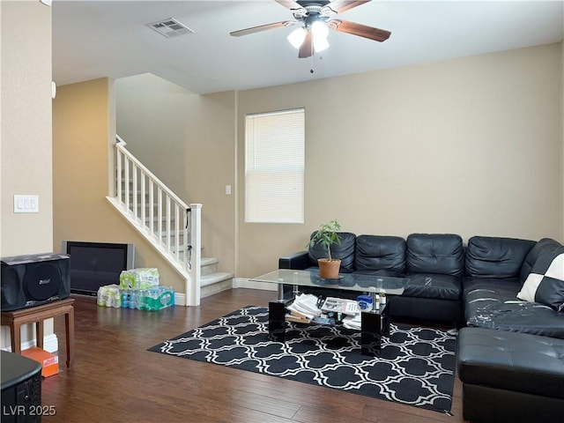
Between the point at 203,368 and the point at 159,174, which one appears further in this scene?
the point at 159,174

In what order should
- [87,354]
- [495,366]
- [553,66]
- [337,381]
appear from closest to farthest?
[495,366] < [337,381] < [87,354] < [553,66]

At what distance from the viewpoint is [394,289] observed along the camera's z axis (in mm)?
3004

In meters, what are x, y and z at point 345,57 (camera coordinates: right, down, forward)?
(0.71, -1.74, 4.24)

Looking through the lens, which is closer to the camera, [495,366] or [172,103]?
[495,366]

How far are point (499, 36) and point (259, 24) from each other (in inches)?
92.5

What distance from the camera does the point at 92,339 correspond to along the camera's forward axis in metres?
3.24

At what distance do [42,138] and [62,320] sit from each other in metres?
1.97

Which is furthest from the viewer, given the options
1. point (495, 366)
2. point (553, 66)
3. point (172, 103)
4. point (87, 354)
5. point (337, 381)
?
point (172, 103)

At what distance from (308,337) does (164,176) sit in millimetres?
3845

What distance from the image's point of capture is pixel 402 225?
4562mm

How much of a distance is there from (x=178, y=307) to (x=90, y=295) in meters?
1.40

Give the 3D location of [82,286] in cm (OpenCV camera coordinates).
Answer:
(-264, 100, 497)

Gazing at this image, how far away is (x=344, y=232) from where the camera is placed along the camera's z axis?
480 centimetres

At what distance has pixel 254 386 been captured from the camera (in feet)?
7.88

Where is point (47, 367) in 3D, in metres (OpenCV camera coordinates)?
(-1.57, 1.04, 2.52)

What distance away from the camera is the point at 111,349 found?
3.02m

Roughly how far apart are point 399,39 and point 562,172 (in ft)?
6.94

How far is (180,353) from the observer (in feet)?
9.56

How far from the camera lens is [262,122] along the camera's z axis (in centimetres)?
538

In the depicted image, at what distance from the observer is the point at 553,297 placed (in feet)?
8.54

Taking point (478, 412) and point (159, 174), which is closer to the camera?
point (478, 412)

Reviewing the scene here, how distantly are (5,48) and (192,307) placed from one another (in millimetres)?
2962
